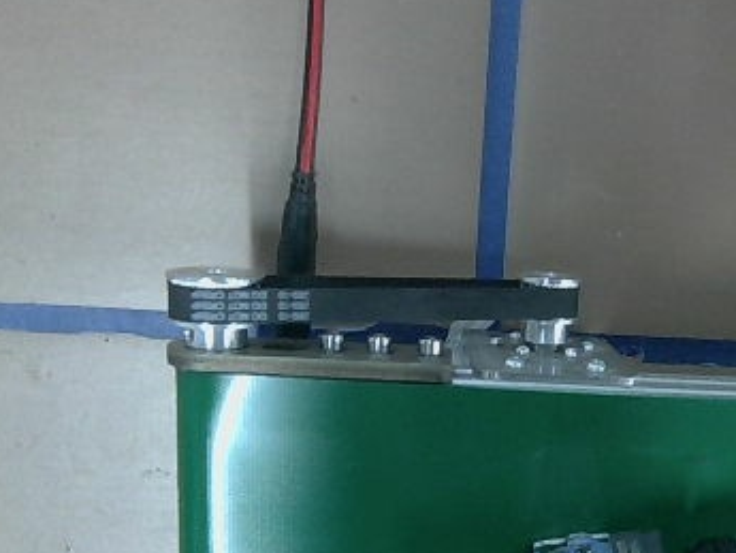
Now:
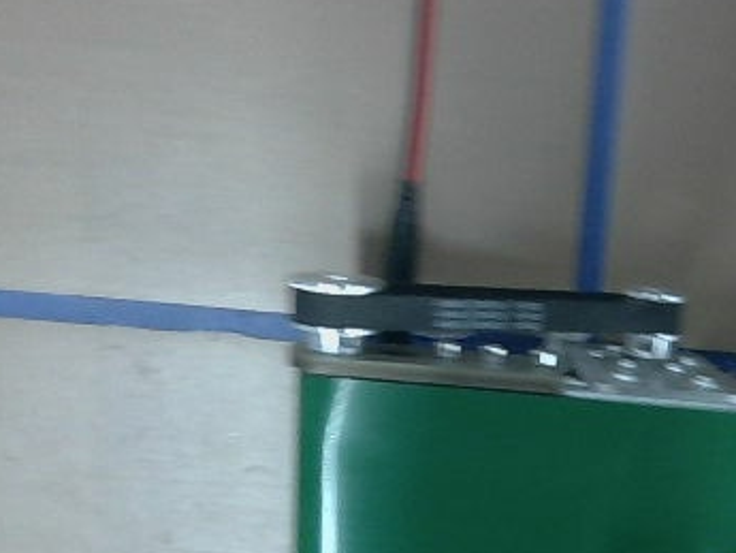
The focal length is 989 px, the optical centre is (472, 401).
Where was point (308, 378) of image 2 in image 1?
moved
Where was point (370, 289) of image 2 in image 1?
moved
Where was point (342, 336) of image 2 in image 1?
moved
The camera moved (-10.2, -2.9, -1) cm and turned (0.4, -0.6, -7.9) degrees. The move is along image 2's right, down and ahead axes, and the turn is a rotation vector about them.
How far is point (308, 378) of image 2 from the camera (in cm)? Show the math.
Match in image 1: it moved, so can't triangulate
Depth by eye ≈ 29.1 cm
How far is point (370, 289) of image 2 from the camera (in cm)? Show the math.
Match in image 1: it moved, so can't triangulate
Depth by eye ≈ 30.1 cm
